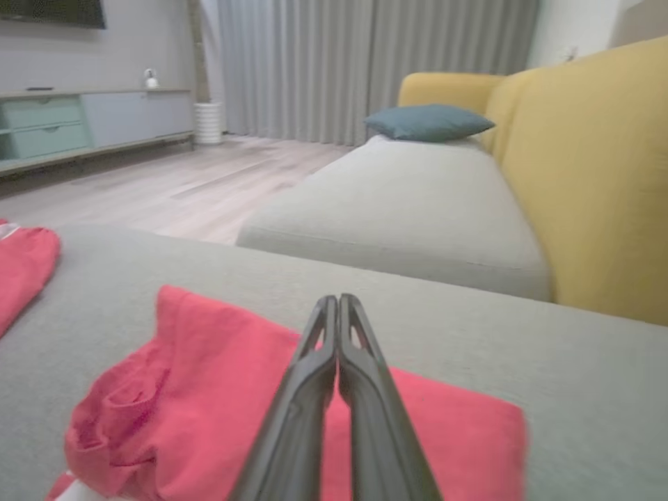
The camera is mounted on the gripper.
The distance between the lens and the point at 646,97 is 42 centimetres.
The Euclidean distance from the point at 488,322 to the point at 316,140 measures 378 centimetres.
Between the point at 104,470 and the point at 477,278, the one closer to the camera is the point at 104,470.
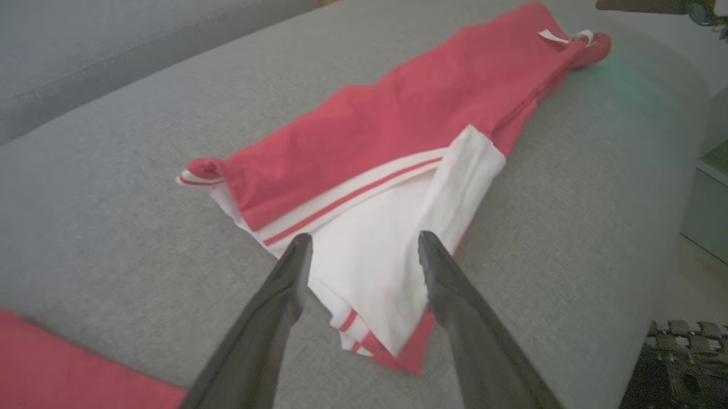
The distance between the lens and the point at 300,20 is 34 centimetres.
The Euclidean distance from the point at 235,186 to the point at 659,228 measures 33 centimetres.
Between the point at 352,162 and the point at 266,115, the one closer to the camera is the point at 352,162.
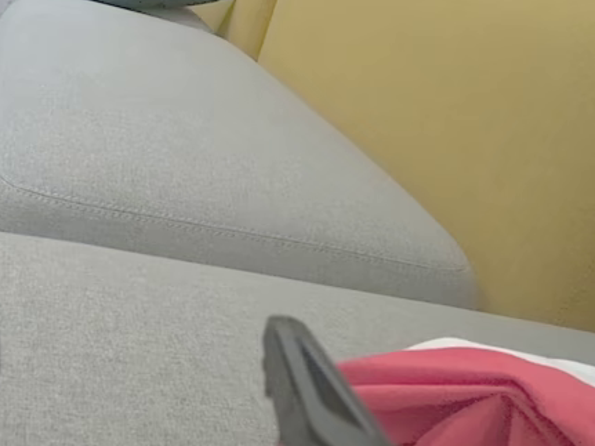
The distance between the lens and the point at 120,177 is 62 centimetres.
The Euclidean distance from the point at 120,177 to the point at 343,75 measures 72 centimetres.
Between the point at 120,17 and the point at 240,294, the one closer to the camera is the point at 240,294.
